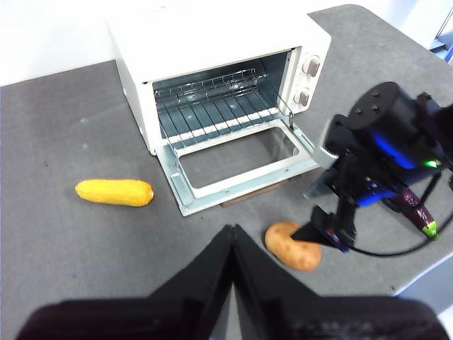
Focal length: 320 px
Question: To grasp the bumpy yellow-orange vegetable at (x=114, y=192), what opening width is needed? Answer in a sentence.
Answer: Measured across, the bumpy yellow-orange vegetable at (x=114, y=192) comes to 4.3 centimeters.

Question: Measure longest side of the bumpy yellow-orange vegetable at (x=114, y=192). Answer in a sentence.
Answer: Measured along its longest side, the bumpy yellow-orange vegetable at (x=114, y=192) is about 13.6 centimeters.

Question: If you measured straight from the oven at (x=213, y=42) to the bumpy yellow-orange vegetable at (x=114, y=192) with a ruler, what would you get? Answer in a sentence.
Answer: Between the oven at (x=213, y=42) and the bumpy yellow-orange vegetable at (x=114, y=192), the distance is 30.0 centimeters.

